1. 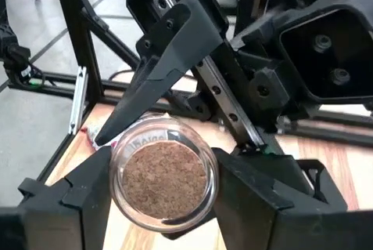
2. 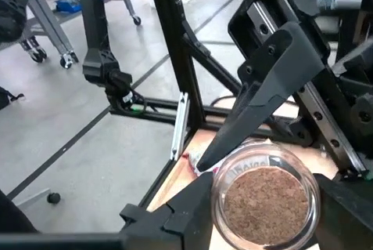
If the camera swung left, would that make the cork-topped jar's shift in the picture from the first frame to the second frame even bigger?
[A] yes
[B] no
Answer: A
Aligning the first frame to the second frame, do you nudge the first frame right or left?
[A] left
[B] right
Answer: B
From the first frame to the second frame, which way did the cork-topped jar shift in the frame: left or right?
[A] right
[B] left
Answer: A
